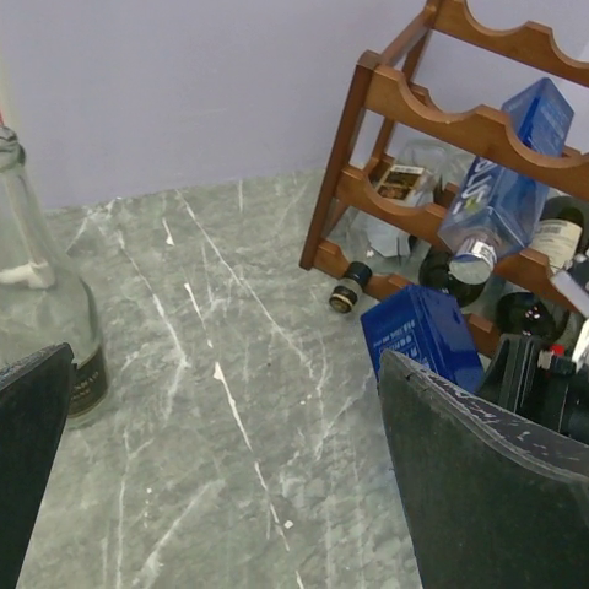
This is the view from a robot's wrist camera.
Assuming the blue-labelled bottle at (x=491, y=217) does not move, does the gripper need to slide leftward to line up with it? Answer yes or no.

no

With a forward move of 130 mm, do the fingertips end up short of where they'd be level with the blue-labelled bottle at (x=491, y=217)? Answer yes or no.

yes

